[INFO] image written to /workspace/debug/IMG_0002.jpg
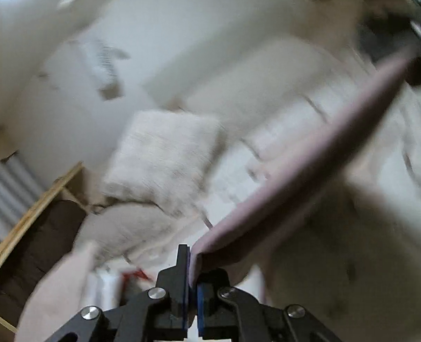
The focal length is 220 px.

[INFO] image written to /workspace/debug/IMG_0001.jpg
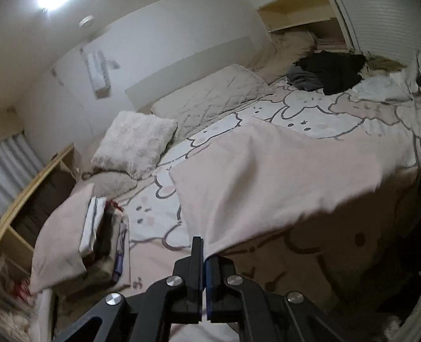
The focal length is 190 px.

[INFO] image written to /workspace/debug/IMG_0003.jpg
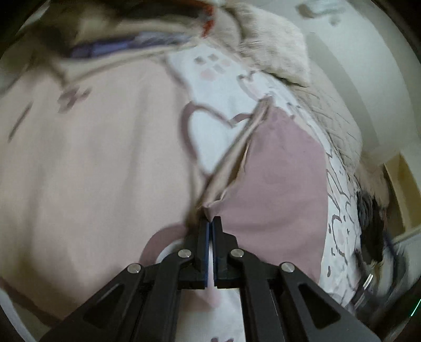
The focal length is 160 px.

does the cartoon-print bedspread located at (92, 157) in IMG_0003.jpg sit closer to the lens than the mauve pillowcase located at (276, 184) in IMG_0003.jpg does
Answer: Yes.
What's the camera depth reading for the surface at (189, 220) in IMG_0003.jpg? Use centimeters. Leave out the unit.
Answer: 12.2
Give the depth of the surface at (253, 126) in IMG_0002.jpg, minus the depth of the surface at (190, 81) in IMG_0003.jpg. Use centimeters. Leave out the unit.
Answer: 52.2
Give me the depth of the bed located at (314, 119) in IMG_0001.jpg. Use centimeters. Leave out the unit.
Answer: 61.8
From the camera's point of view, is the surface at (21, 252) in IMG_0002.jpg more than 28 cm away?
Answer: Yes.
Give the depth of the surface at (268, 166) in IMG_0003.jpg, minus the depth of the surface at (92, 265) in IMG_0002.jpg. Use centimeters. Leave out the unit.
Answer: -6.9
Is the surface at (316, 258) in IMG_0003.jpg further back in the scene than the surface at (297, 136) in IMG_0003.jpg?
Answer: No.
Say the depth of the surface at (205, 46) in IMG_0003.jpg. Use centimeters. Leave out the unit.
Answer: 31.5
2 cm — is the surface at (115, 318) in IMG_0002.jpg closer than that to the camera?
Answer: No.
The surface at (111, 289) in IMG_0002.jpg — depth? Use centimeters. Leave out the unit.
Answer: 26.6
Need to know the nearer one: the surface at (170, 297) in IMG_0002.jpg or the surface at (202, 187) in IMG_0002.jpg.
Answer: surface at (170, 297) in IMG_0002.jpg
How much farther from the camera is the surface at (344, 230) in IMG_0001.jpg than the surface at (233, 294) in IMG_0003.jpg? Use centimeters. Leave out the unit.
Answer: 16.2
